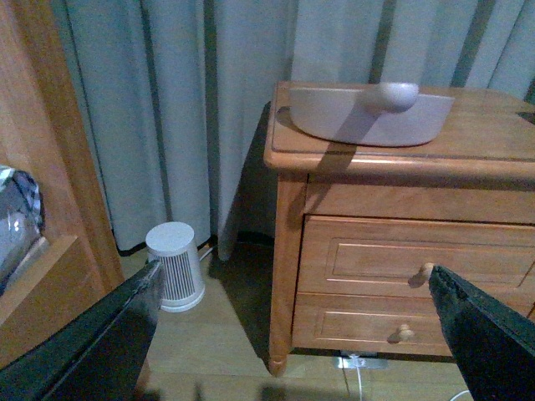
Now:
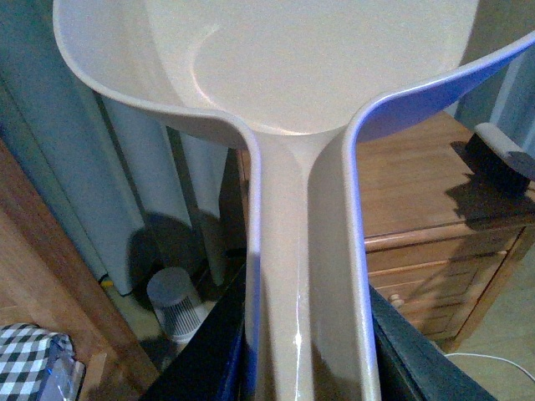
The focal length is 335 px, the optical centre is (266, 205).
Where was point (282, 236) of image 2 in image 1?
moved
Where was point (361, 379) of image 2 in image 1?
moved
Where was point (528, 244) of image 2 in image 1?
out of view
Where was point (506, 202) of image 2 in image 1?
out of view
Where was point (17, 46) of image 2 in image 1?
out of view
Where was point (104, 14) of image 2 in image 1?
out of view
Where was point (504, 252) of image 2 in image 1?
out of view
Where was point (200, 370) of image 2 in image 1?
on the gripper
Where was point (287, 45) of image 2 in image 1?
out of view
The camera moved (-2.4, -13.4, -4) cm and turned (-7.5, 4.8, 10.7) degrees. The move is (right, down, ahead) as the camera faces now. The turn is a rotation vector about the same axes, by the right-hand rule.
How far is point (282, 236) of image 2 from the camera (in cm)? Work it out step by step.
Same point in image 1: it moved, so can't triangulate
Estimated depth: about 9.8 cm
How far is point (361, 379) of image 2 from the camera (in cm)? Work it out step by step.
Same point in image 1: it moved, so can't triangulate
Estimated depth: about 6.6 cm
